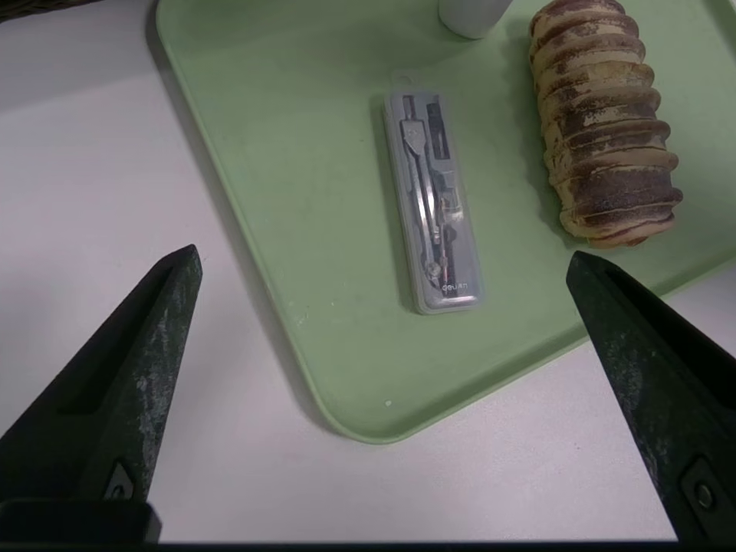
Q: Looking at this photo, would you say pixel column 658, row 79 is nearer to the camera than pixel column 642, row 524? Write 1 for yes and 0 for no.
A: 0
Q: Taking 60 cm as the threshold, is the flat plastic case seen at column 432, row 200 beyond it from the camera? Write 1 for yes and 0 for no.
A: 0
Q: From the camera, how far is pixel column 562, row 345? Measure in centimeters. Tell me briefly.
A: Depth: 27.3 cm.
